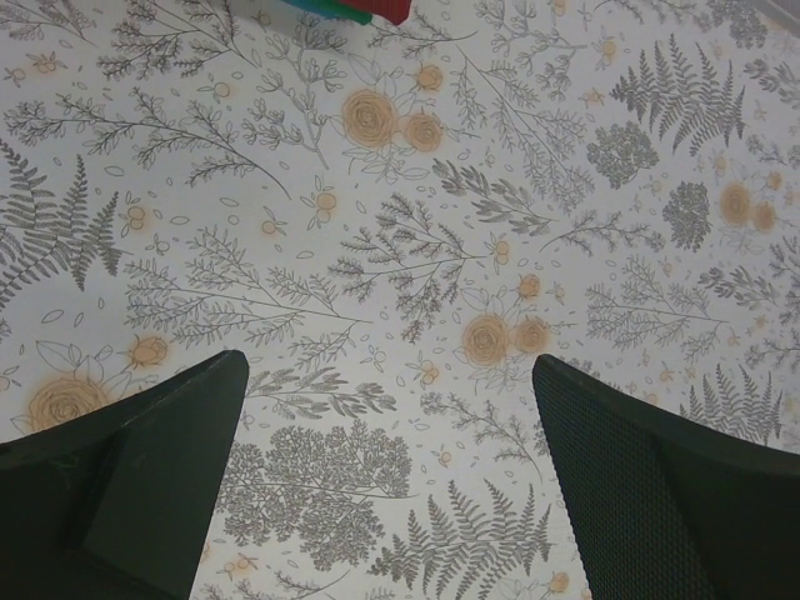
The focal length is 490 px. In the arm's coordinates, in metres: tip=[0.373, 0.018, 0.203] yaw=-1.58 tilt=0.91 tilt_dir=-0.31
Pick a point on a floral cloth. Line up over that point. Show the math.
Floral cloth: pixel (390, 211)
Going straight down, the gripper lands at: (289, 326)
Offset right in the image ≈ 0.069 m
Offset up in the image ≈ 0.080 m
Image right, in the arm's axes = (cos(yaw), sin(yaw)) = (cos(-1.58), sin(-1.58)) = (-0.009, -1.000)
Image up, in the arm's axes = (-sin(yaw), cos(yaw)) = (1.000, -0.009)
Move = offset right · image right + offset up · image up = 0.069 · (-0.009, -1.000) + 0.080 · (1.000, -0.009) = (0.079, -0.070) m
Target = tip + move = (0.373, 0.018) + (0.079, -0.070) = (0.452, -0.052) m
Length of the move = √(0.079² + (-0.070)²) = 0.106 m
Lined up before moving (within 0.02 m)? 0.106 ≥ 0.02, so no
